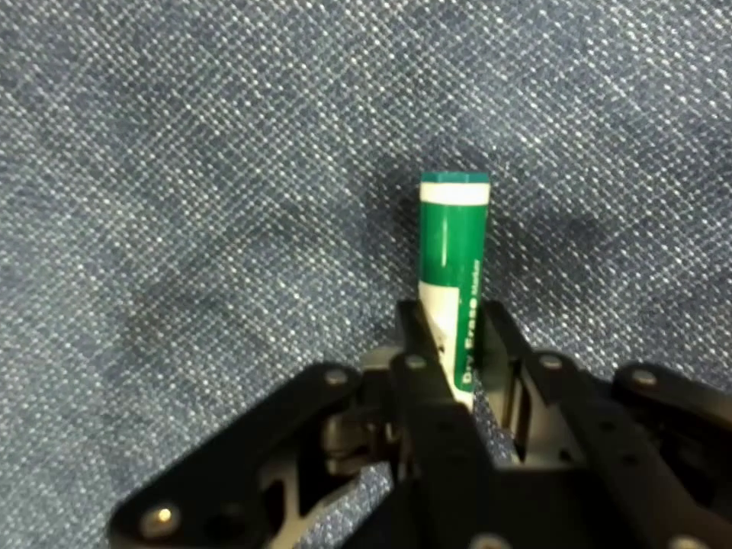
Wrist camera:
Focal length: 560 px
Could you work out the distance between the blue marker at (455,236) and the spot at pixel (600,199), in m? Leave out the unit.

0.060

How far back from the lens is the blue marker at (455,236), in m? Leave out the unit.

0.154

Estimate how far from the lens the spot at pixel (75,56) is. (Unit: m) Leave out the unit.

0.176

Quick one: depth of the spot at pixel (600,199), in m? Leave out the unit.

0.183

What is the Euclidean distance between the spot at pixel (75,56) and the spot at pixel (289,45), in m? Leave out the unit.

0.069

